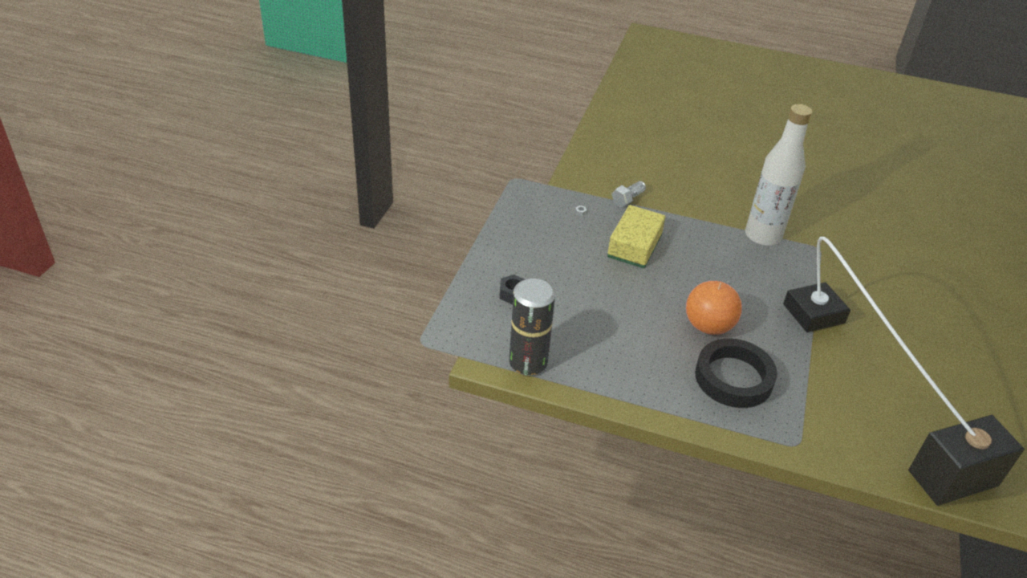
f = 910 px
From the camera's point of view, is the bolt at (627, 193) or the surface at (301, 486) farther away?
the surface at (301, 486)
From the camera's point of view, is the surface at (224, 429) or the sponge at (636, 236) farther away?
the surface at (224, 429)
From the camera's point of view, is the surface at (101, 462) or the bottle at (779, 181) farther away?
the surface at (101, 462)
